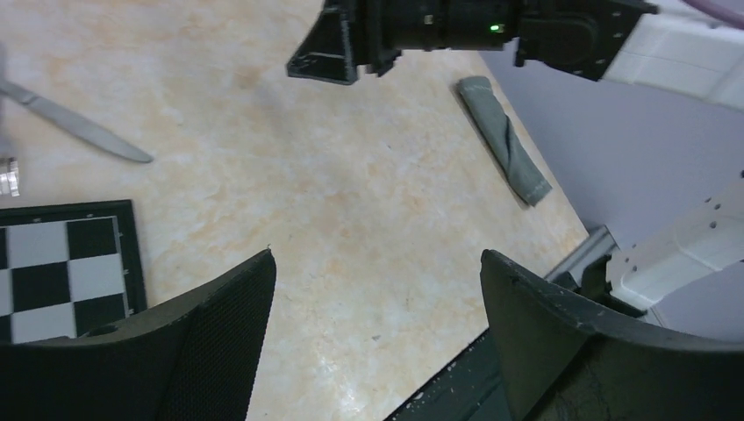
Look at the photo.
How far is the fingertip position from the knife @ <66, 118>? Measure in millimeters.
The knife @ <66, 118> is 395 mm away.
